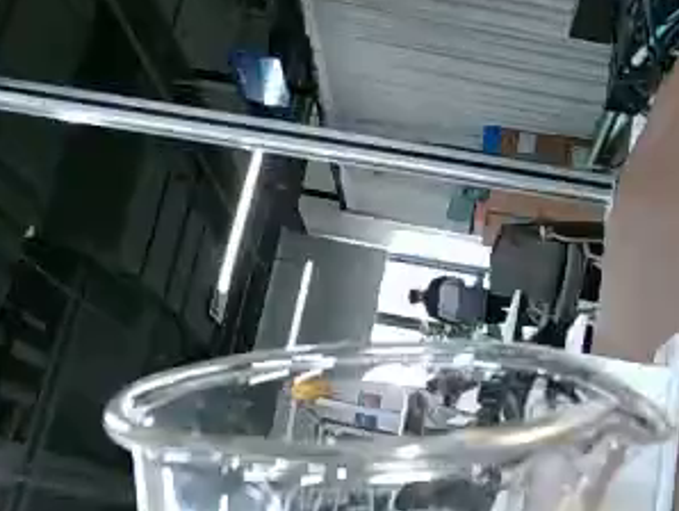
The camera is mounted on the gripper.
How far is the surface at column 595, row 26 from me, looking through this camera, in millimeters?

1268 millimeters

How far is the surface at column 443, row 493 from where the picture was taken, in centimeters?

9 centimeters

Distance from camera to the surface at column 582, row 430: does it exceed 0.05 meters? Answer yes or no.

yes

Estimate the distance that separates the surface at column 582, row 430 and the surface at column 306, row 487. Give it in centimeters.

3 centimeters

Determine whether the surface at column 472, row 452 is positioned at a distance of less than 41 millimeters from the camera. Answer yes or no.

no

